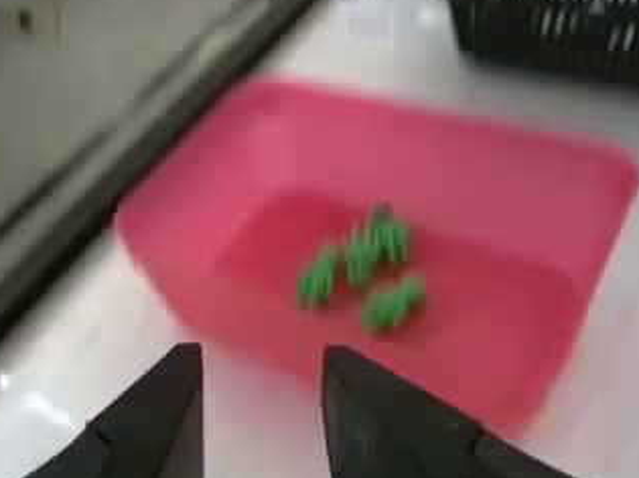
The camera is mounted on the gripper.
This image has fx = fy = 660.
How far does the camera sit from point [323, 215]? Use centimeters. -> 35.9 centimeters.
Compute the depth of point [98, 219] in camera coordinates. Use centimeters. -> 36.7 centimeters.
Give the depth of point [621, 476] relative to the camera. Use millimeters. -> 258 millimeters.
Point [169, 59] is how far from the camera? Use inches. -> 81.7 inches.
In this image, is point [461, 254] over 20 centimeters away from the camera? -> Yes.
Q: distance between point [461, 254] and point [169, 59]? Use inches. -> 75.5 inches.
